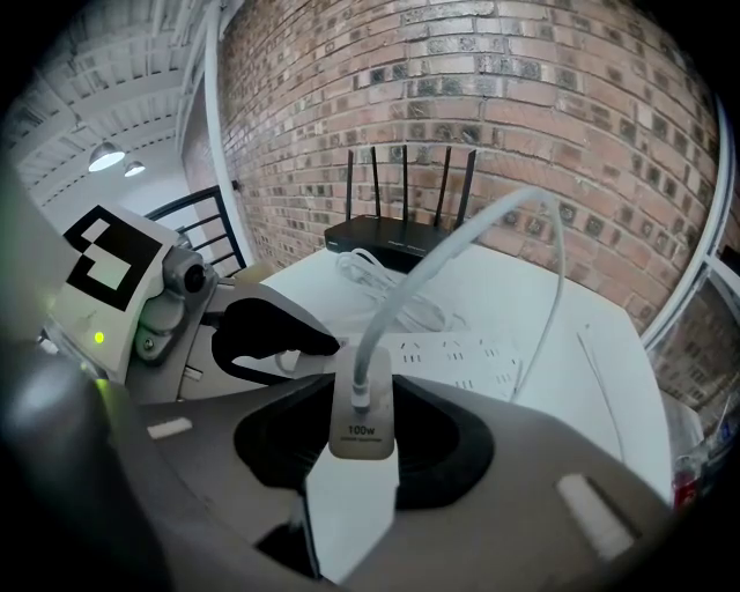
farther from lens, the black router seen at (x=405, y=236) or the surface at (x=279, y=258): The surface at (x=279, y=258)
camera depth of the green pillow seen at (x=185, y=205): No green pillow visible
